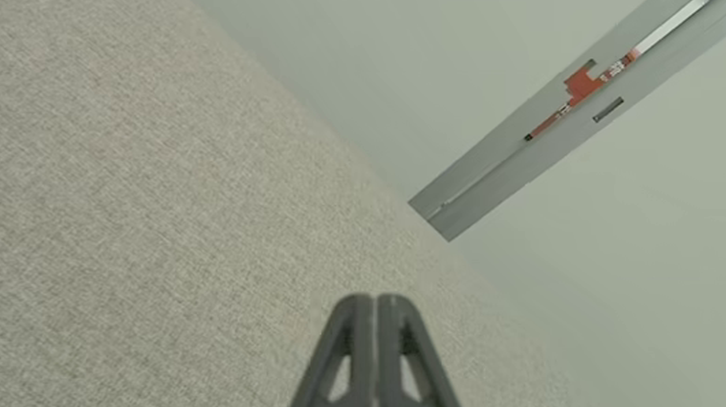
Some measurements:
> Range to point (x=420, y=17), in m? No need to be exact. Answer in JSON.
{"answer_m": 0.72}
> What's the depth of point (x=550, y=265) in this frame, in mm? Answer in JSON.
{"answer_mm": 828}
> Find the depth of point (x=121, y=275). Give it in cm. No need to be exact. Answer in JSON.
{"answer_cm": 23}
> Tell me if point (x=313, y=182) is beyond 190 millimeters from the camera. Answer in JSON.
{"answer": true}
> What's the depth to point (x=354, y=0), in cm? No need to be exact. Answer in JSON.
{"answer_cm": 72}
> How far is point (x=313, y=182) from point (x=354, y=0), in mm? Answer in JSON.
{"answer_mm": 393}
